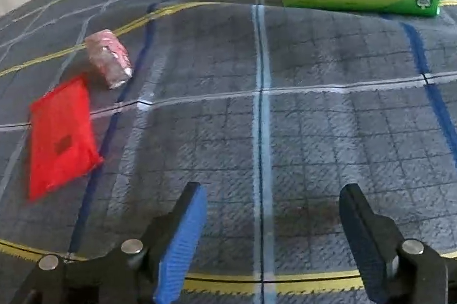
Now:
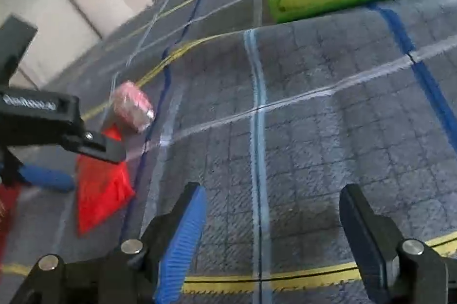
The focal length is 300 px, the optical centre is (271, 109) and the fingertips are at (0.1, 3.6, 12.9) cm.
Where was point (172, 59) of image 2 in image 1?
[159, 16]
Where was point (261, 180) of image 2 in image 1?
[264, 168]
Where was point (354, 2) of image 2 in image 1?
[370, 9]
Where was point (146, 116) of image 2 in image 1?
[123, 72]
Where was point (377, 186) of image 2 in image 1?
[391, 197]
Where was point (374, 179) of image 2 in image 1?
[388, 189]
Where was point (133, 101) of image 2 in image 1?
[112, 53]
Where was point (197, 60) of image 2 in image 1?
[189, 24]
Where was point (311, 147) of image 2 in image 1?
[323, 144]
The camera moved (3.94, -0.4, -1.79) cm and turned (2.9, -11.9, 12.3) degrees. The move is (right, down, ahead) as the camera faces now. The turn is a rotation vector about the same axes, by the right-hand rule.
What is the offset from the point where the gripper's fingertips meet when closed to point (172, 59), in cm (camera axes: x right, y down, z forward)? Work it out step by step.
Same point in image 1: (159, 16)
Lens distortion: too large to triangulate
Depth by eye ≈ 29.3 cm
Right of the camera ≈ -10.1 cm
Down from the camera ≈ -5.1 cm
Offset = (right, down, depth) - fingertips = (-10.1, -5.1, 29.3) - (0.1, 3.6, 12.9) = (-10.2, -8.7, 16.4) cm
Is that point where the fingertips would close? no
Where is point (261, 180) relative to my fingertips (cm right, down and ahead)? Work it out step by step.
Same point in image 1: (264, 168)
Lens distortion: small
With the camera's turn undone = (264, 168) rotated by (-2.9, 11.9, -12.3) degrees = (342, 179)
Shift in x = 342 - 261 = 81 px
Pixels from centre = 342 - 271 = 71 px
Depth = (focal length × move right - pixels from centre × move ahead) / shift = (300 × 3.94 - 71 × (-1.79)) / 81 = (1182 - (-127.09)) / 81 = 1309.09 / 81 = 16.2 cm
Right of the camera ≈ -0.6 cm
Down from the camera ≈ 4.0 cm
Offset = (right, down, depth) - fingertips = (-0.6, 4.0, 16.2) - (0.1, 3.6, 12.9) = (-0.7, 0.4, 3.3) cm
Is that point where the fingertips would close? no
